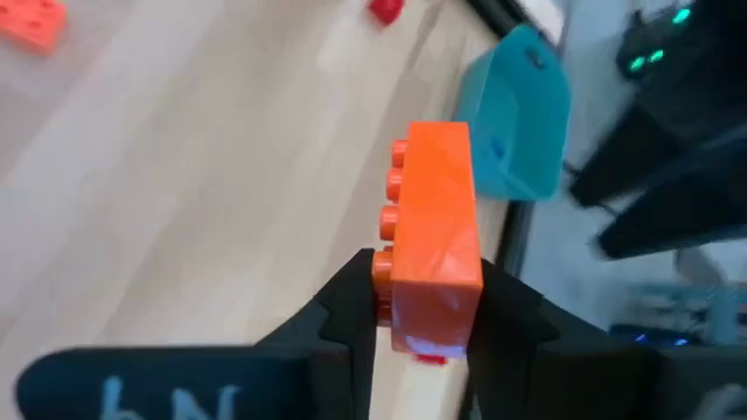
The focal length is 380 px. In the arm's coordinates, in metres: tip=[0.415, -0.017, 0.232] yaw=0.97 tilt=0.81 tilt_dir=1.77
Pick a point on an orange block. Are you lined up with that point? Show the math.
Orange block: at (434, 238)
Where the gripper would land, going straight down: (204, 276)
Error right in the picture: about -0.011 m, ignoring height (the point only appears right of the landing spot because of the viewpoint)
Error up in the picture: about 0.008 m
Picture right, in the arm's axes = (cos(yaw), sin(yaw)) = (cos(0.97), sin(0.97)) = (0.565, 0.825)
Picture up, in the arm's axes = (-sin(yaw), cos(yaw)) = (-0.825, 0.565)
Move = error right * picture right + error up * picture up = -0.011 * (0.565, 0.825) + 0.008 * (-0.825, 0.565) = (-0.013, -0.005) m
Target = tip + move = (0.415, -0.017) + (-0.013, -0.005) = (0.402, -0.022) m
Length of the move = sqrt((-0.013)^2 + (-0.005)^2) = 0.014 m
Lined up (within 0.02 m)? 0.014 < 0.02, so yes
